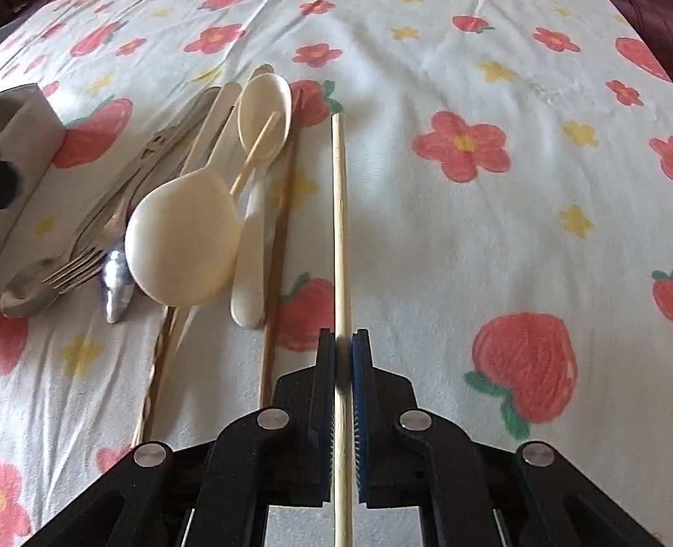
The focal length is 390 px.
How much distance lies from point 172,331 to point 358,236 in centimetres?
9.6

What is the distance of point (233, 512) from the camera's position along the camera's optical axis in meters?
0.057

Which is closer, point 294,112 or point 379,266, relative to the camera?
point 379,266

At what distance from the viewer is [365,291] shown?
6.65 inches

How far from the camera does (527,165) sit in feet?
0.637

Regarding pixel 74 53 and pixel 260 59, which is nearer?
pixel 260 59

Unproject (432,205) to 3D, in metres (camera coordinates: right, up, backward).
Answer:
(0.047, 0.033, -0.187)

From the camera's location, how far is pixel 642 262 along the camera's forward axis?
0.160 meters

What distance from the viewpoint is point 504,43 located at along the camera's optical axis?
256 mm

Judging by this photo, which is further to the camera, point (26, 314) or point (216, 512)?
point (26, 314)

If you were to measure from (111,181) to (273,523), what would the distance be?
215 millimetres

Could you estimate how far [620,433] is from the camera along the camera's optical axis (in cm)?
12.6

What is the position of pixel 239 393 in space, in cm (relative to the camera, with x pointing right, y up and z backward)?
(-3.9, -4.9, -15.3)

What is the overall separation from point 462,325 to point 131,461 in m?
0.133

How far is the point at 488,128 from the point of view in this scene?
210 mm

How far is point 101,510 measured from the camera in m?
0.053

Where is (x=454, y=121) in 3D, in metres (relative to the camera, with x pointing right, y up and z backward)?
(0.070, 0.090, -0.214)

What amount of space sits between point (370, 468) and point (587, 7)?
494 mm

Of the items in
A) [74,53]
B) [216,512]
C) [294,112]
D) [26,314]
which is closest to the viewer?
[216,512]

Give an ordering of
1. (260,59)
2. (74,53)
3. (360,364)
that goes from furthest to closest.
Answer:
(74,53) > (260,59) > (360,364)

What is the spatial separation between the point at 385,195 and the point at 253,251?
70mm

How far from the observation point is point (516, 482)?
0.065 m

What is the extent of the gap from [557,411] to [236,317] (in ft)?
0.457
